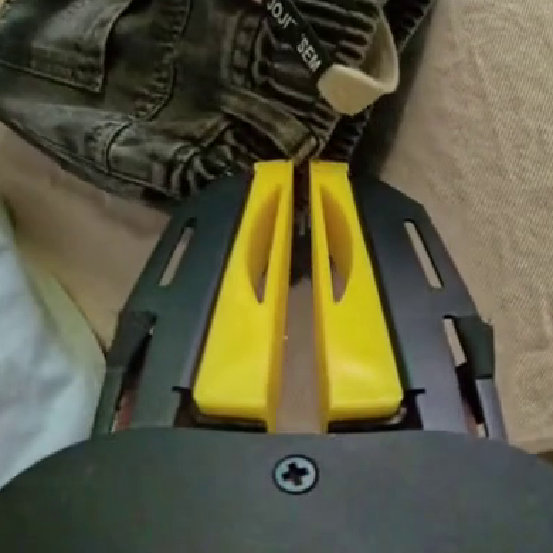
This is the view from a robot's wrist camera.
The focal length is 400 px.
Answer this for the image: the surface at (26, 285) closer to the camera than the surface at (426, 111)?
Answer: no
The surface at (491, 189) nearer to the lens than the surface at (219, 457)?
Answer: no
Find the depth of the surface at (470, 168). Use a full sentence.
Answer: The surface at (470, 168) has a depth from the camera of 17.4 cm.
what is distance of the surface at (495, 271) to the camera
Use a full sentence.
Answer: The surface at (495, 271) is at a depth of 17.4 cm.
